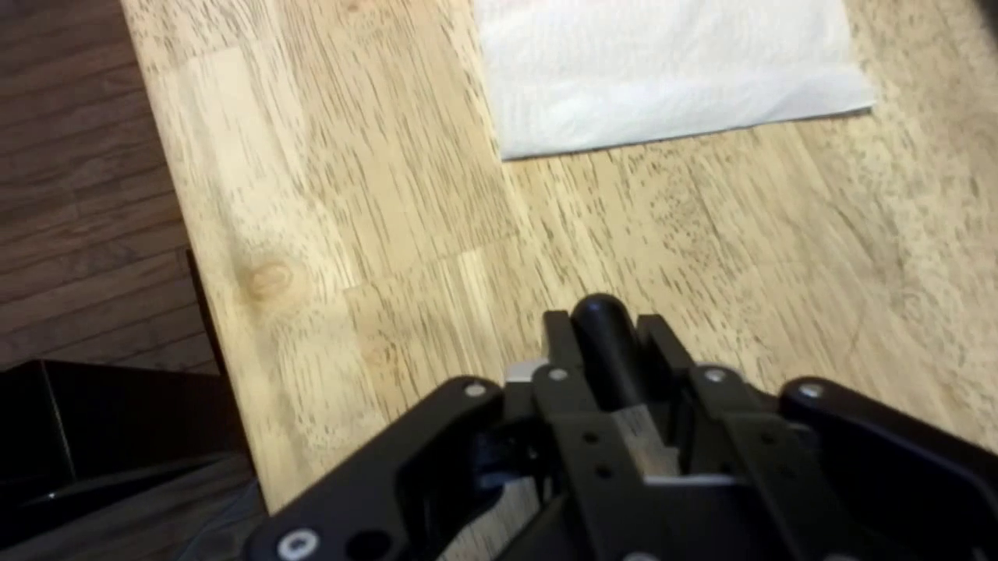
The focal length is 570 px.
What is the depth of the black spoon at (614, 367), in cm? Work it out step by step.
Actual span: about 3.3 cm
Opposite edges: (594, 294), (625, 407)
Span in the image = sqrt((625 - 594)^2 + (407 - 294)^2) = 117 px
Depth = focal length * actual span / span in the image = 570 * 3.3 / 117 = 16.1 cm
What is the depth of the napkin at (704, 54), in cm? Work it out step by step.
Actual span: about 13.9 cm
Opposite edges: (485, 80), (849, 38)
Span in the image = sqrt((849 - 485)^2 + (80 - 38)^2) = 366 px
Depth = focal length * actual span / span in the image = 570 * 13.9 / 366 = 21.6 cm
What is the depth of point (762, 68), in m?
0.212
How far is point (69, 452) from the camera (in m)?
0.425
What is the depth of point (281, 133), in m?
0.199
